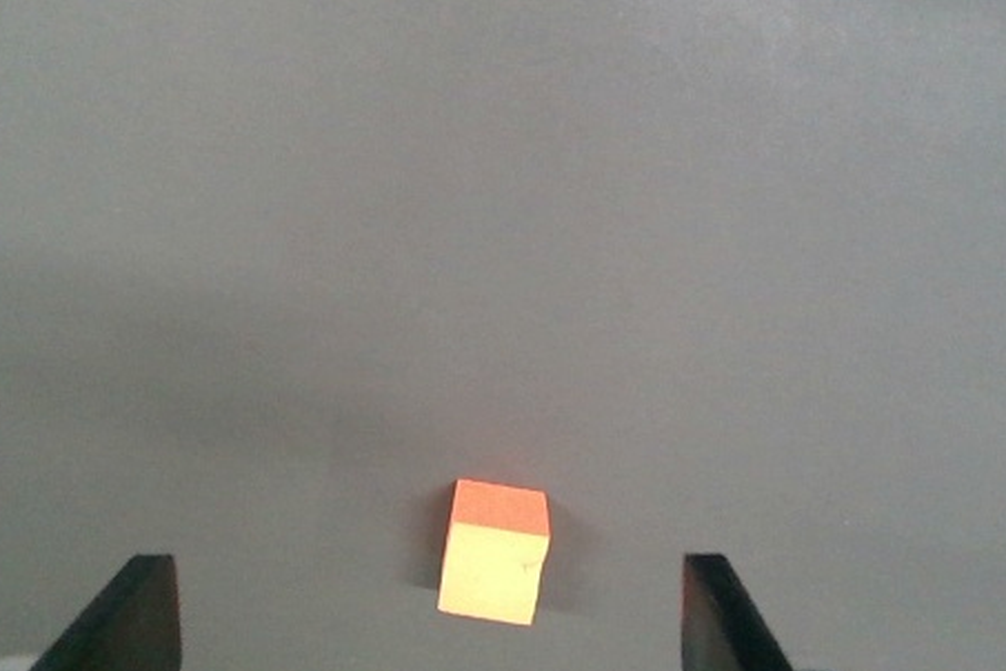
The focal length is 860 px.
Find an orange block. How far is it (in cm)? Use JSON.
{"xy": [496, 545], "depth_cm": 52.1}
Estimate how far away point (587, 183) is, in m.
0.54
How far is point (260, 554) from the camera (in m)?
0.59
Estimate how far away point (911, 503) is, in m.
0.57
